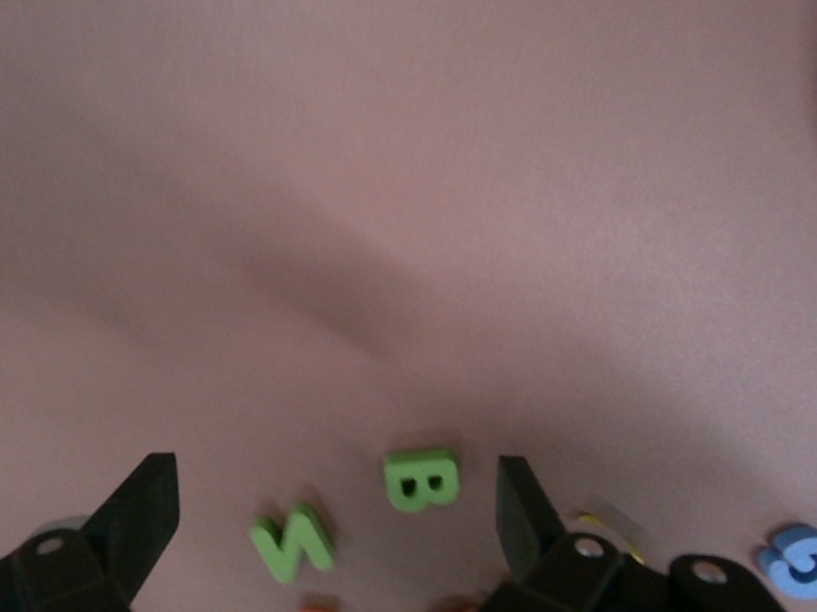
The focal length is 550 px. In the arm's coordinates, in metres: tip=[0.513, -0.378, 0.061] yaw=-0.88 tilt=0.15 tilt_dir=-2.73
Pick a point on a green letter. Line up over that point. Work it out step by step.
Green letter: pixel (280, 549)
Spot straight below the gripper: (354, 387)
Offset right in the picture ≈ -0.036 m
Offset up in the picture ≈ -0.078 m
Picture right, in the arm's axes = (cos(yaw), sin(yaw)) = (cos(-0.88), sin(-0.88)) = (0.637, -0.771)
Picture up, in the arm's axes = (-sin(yaw), cos(yaw)) = (0.771, 0.637)
Move = offset right × picture right + offset up × picture up = -0.036 × (0.637, -0.771) + (-0.078) × (0.771, 0.637) = (-0.083, -0.022) m
Target = tip + move = (0.513, -0.378) + (-0.083, -0.022) = (0.430, -0.400) m
Distance to move = √((-0.083)² + (-0.022)²) = 0.086 m
Already lined up (within 0.02 m)? 0.086 ≥ 0.02, so no
